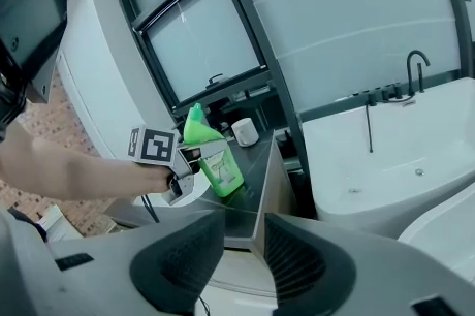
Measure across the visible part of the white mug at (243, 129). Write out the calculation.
Physical size ~ 10.2 cm
Endpoints: (239, 120), (250, 144)
Size in the image = sqrt((250 - 239)**2 + (144 - 120)**2) = 26 px
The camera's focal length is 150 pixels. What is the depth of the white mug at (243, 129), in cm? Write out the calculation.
Depth = focal length * physical size / size in the image = 150 * 10.2 / 26 = 58.8 cm
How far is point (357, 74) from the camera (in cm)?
89.0
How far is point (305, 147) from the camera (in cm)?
116.4
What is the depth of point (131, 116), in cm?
105.2
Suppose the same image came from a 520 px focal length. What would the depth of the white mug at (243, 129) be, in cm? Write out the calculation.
Depth = focal length * physical size / size in the image = 520 * 10.2 / 26 = 204.0 cm
